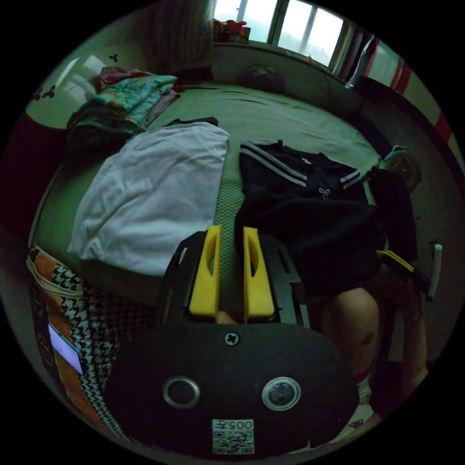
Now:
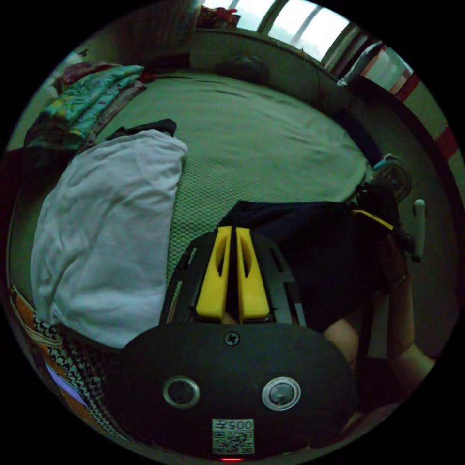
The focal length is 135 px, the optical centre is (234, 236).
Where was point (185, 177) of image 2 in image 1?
[228, 153]
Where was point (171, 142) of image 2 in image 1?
[218, 130]
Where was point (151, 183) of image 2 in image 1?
[208, 151]
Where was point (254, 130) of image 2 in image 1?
[276, 128]
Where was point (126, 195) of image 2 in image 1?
[190, 156]
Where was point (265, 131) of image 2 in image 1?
[284, 129]
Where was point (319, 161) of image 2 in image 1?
[332, 152]
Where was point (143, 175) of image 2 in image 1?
[202, 145]
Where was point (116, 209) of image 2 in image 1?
[180, 164]
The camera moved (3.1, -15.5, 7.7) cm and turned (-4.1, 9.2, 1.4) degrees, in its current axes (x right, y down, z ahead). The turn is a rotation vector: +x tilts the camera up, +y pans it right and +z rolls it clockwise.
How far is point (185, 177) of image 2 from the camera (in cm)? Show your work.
In image 1: (228, 153)
Lens distortion: too large to triangulate
Estimated depth ≈ 28.8 cm
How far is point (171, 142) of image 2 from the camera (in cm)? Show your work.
In image 1: (218, 130)
Lens distortion: too large to triangulate
Estimated depth ≈ 25.0 cm
